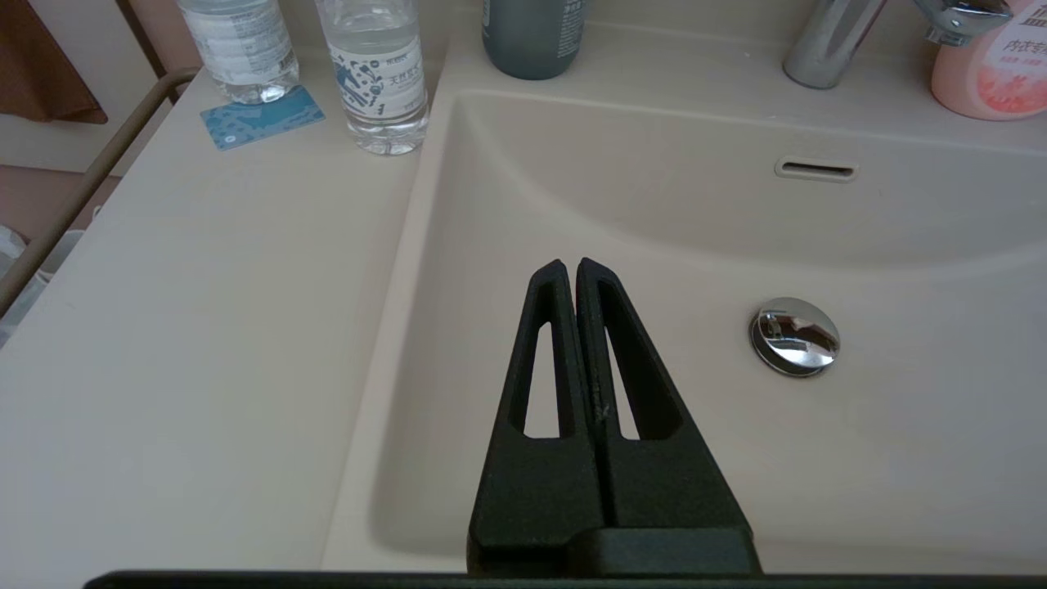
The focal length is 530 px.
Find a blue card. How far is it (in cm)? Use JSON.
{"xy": [262, 117], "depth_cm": 44.3}
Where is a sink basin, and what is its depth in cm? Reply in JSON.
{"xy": [900, 449], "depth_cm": 38.0}
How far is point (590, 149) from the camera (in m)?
0.422
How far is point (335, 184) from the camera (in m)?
0.409
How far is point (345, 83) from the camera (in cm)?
37.8
